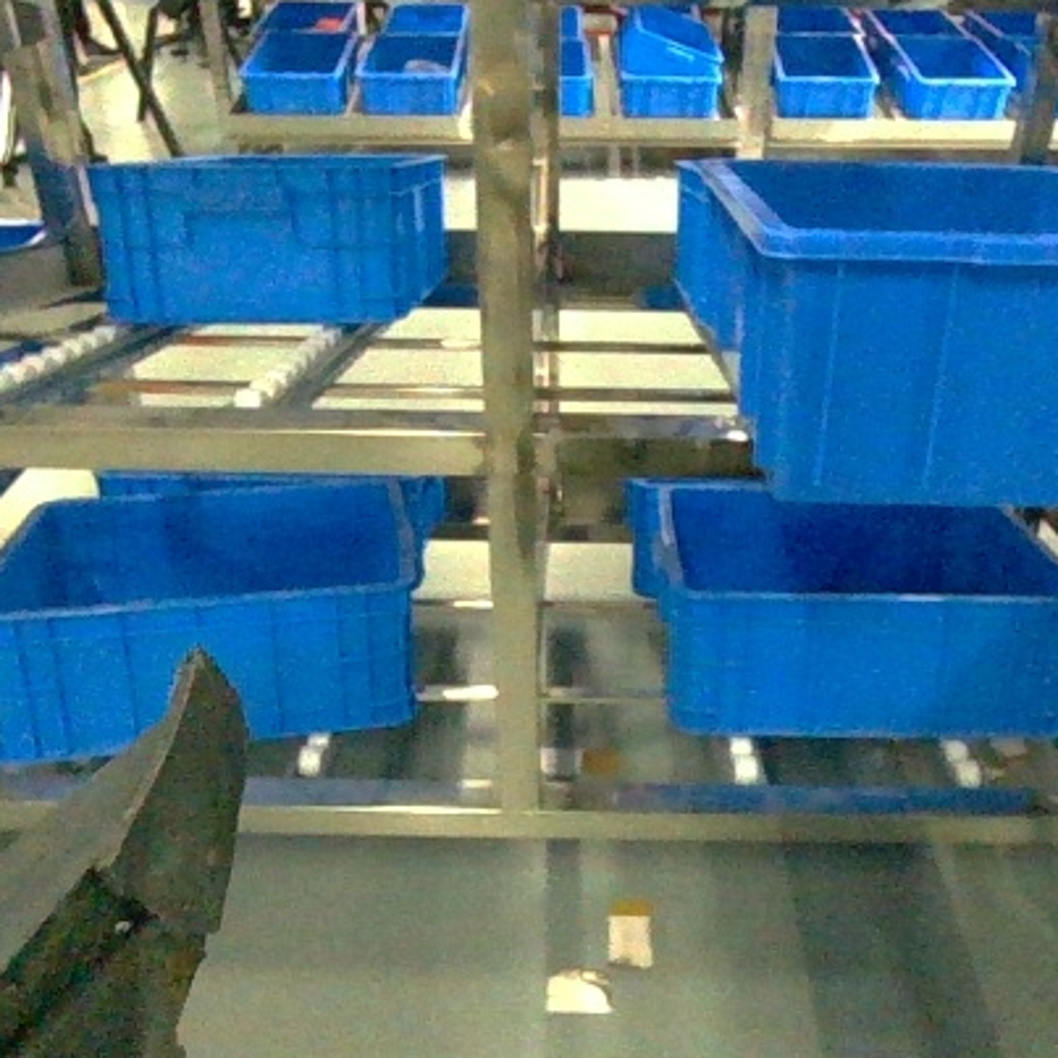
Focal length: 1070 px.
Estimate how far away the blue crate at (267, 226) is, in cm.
107.7
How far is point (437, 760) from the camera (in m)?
1.432
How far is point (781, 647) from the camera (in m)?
1.093
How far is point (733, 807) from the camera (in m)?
1.030
